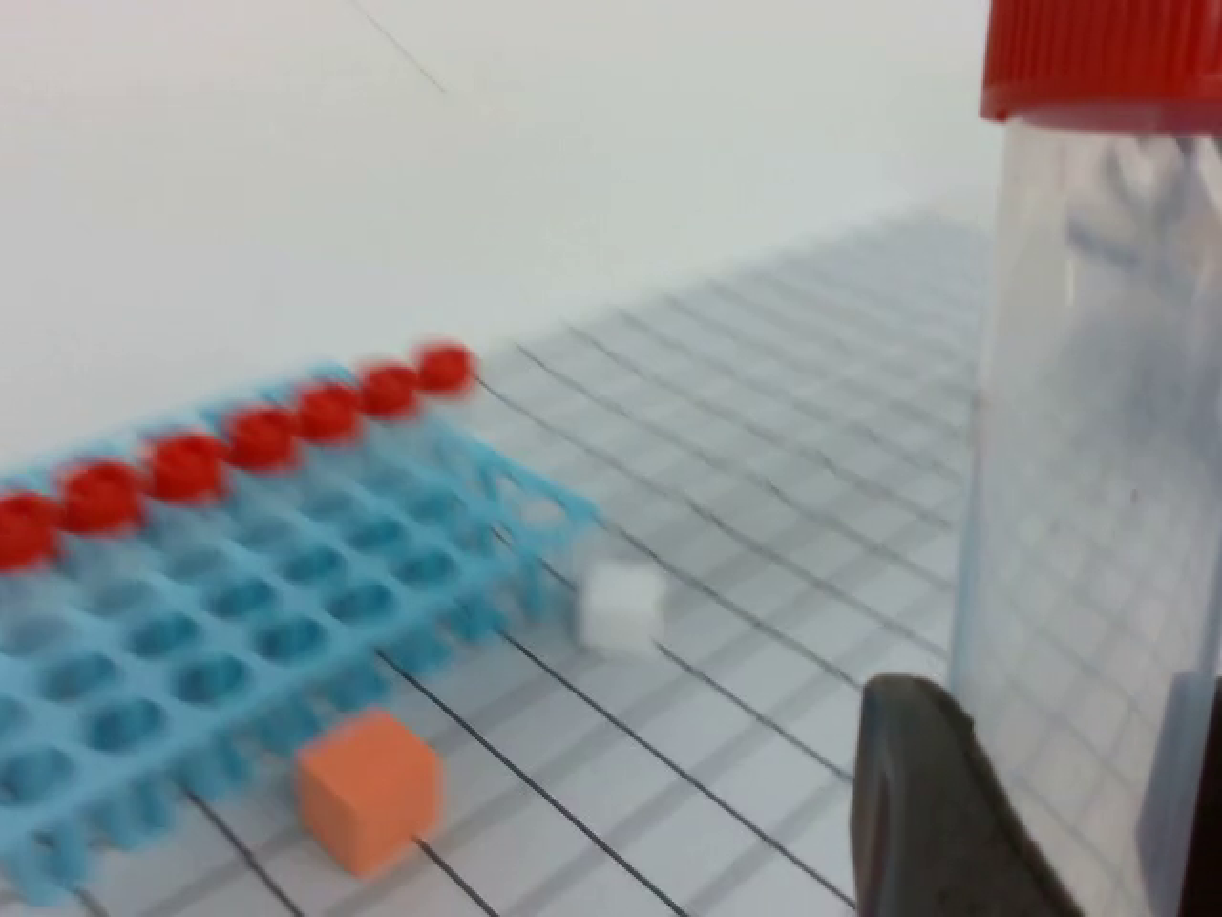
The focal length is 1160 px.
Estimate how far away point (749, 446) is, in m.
0.716
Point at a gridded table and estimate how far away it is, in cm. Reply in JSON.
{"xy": [821, 480], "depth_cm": 68.5}
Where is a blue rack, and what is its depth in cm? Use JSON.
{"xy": [251, 612], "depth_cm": 46.9}
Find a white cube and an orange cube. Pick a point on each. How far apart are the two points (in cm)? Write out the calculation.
White cube: at (621, 604), depth ≈ 51.6 cm
Orange cube: at (367, 788), depth ≈ 39.6 cm
Offset in the image plane ≈ 9.9 cm
Depth offset = 51.6 − 39.6 = 12.0 cm
Total distance = √(offset in the image plane² + depth offset²) = √(9.9² + 12.0²) = 15.6 cm
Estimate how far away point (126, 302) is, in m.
0.604
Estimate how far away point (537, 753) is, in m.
0.468
